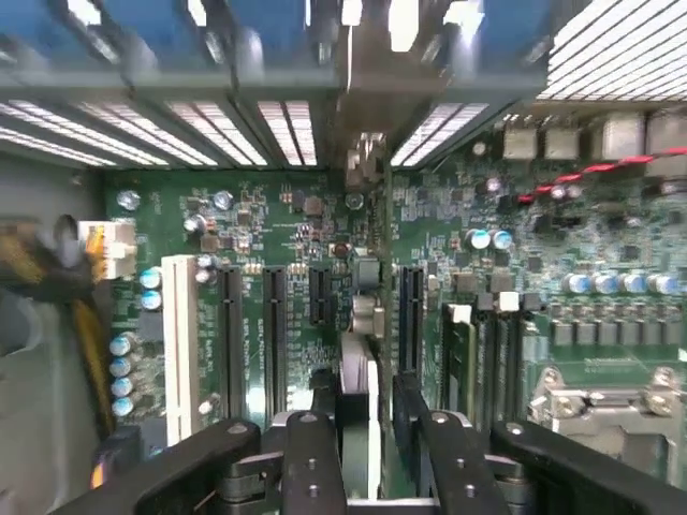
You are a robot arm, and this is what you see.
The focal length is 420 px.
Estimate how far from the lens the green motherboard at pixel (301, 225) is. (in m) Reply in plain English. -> The range from the camera to the green motherboard at pixel (301, 225) is 0.190 m.
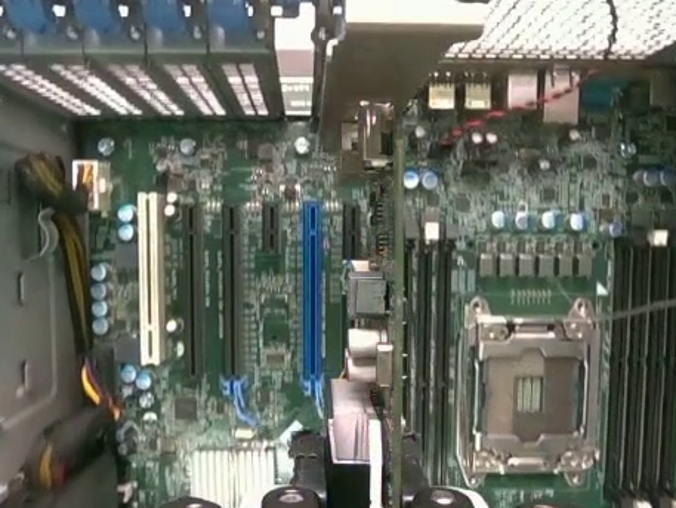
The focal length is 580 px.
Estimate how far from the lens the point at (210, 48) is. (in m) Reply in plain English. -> The range from the camera to the point at (210, 48) is 0.194 m.
